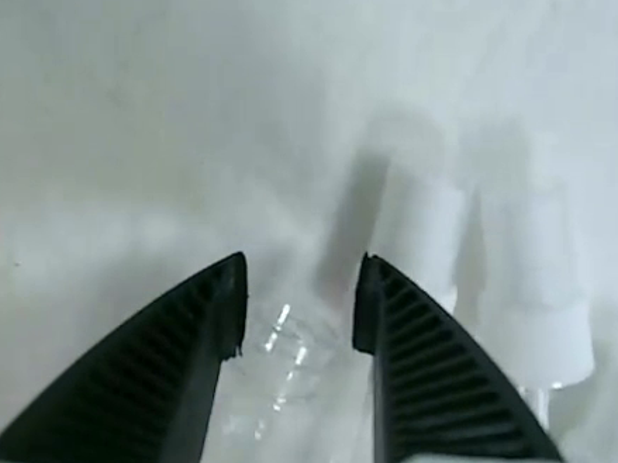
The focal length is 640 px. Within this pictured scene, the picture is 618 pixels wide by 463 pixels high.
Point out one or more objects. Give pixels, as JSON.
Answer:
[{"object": "clear bottle", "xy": [280, 360]}]

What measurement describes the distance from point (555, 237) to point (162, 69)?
0.093 m

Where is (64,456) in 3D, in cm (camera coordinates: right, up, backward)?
(-3.2, -2.9, -8.4)

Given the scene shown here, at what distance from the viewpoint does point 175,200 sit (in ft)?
0.450

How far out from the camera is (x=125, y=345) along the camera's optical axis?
10.6 cm

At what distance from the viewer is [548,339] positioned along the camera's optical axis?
152mm

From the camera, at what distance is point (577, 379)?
156 millimetres

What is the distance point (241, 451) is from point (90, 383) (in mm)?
68

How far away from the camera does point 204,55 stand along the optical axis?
129mm

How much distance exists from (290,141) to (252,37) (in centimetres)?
2.3

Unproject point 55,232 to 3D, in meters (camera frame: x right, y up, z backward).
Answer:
(-0.055, 0.000, -0.136)

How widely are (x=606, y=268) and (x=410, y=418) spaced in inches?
3.21

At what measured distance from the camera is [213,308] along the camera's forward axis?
12.0cm

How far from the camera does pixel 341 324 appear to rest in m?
0.150

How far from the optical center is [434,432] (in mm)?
92
